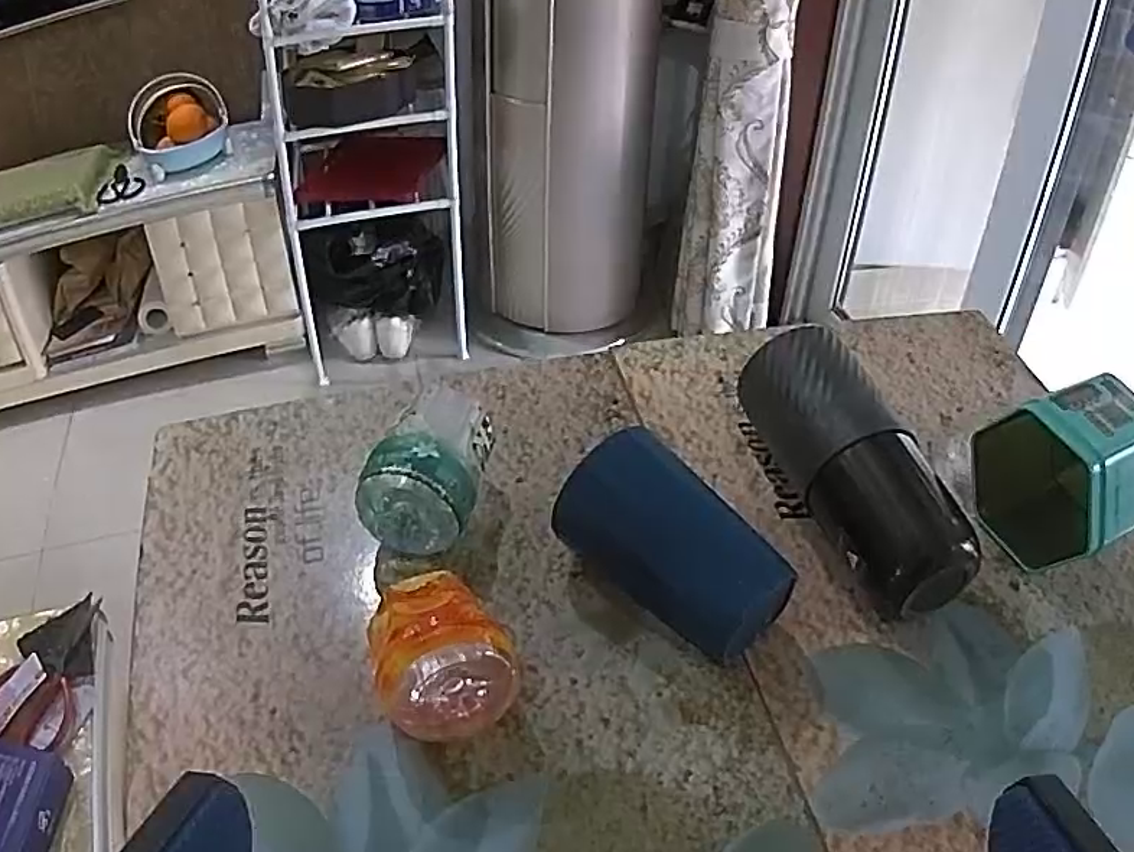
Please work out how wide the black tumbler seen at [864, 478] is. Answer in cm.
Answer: About 7 cm across.
